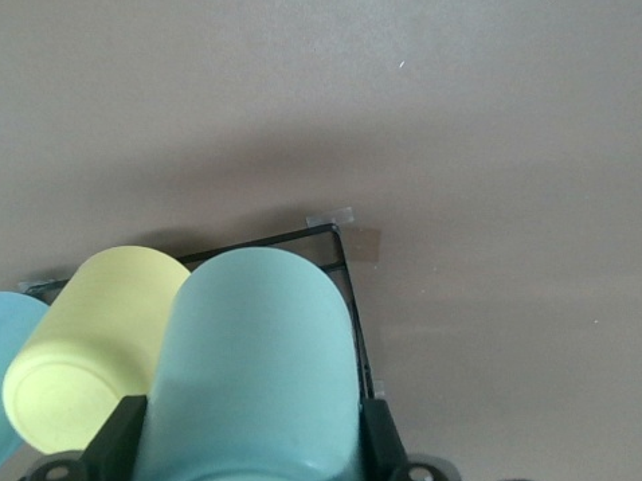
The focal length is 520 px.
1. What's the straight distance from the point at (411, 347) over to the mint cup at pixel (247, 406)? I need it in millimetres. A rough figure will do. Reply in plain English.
It's about 257 millimeters.
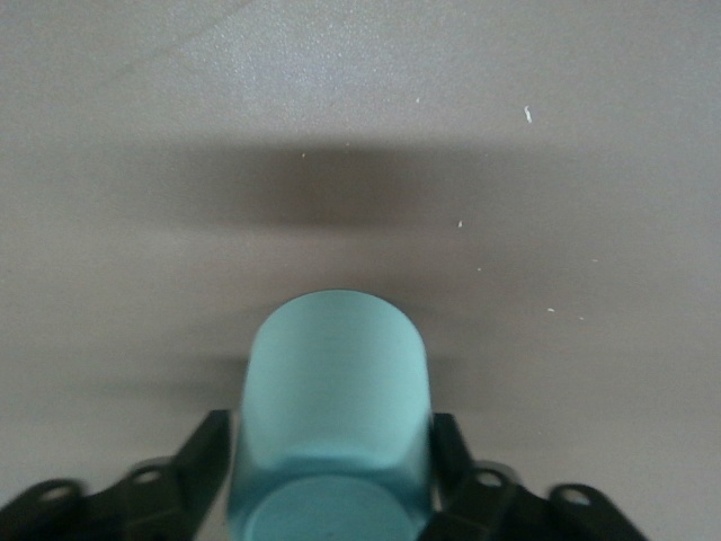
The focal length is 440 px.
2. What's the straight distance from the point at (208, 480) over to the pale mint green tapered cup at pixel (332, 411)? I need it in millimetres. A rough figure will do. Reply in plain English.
It's about 51 millimeters.
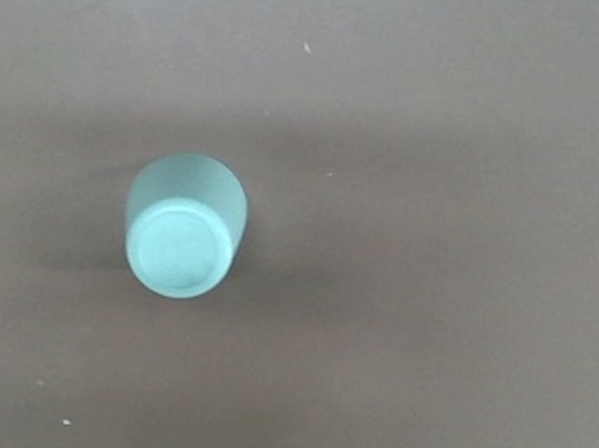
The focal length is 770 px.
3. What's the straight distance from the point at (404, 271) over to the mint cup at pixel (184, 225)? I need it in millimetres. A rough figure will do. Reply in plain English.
It's about 171 millimeters.
